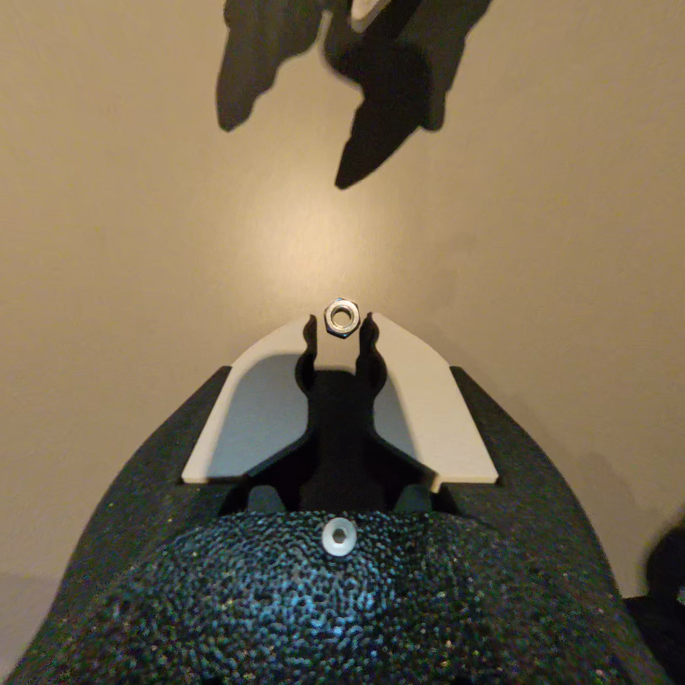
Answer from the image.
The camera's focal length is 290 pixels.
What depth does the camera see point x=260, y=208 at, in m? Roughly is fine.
Approx. 0.14 metres

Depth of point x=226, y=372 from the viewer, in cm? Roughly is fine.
Approx. 9 centimetres

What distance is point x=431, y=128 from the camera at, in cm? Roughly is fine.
Approx. 14 centimetres

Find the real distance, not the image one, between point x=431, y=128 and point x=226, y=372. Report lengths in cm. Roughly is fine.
Approx. 15 centimetres

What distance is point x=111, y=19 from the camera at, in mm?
Approx. 128 millimetres

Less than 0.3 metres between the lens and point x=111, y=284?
Yes

